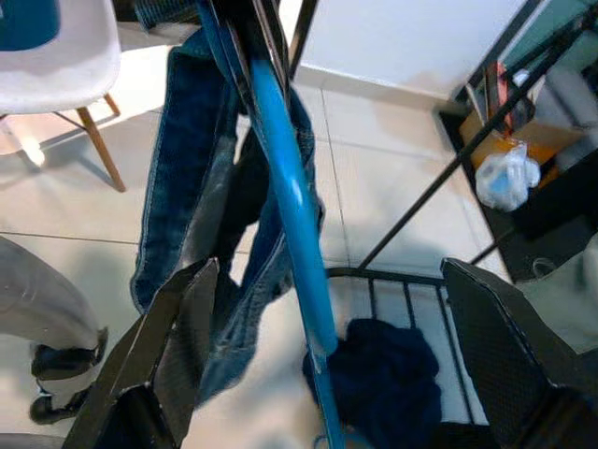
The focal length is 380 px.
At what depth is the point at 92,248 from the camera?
0.891 metres

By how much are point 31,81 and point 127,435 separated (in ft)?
2.918

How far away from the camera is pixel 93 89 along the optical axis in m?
0.756

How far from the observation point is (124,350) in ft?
0.239

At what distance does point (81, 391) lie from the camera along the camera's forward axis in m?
0.656

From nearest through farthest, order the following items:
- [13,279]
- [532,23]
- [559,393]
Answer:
[559,393]
[13,279]
[532,23]

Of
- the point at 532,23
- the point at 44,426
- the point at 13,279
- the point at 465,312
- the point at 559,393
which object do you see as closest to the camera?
the point at 559,393

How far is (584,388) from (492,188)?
134.9cm

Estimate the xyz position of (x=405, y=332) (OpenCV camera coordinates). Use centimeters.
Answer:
(25.3, 26.8, 89.1)

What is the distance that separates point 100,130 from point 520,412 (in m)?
1.262

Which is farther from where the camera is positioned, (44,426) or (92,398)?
(44,426)

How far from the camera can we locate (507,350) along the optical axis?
0.076 meters

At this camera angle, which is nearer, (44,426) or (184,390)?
(184,390)

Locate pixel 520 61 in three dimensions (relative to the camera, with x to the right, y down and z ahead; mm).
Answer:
(345, -246, 584)

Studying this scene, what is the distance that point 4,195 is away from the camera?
920mm

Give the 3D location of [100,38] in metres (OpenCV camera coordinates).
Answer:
(-0.429, -0.389, 0.811)

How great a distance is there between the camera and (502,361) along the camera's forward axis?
78 mm

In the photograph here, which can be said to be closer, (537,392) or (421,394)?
(537,392)

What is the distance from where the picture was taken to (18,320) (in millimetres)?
452

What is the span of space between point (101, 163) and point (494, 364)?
114.5cm

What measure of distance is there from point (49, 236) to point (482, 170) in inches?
50.69

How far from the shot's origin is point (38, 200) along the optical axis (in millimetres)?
928
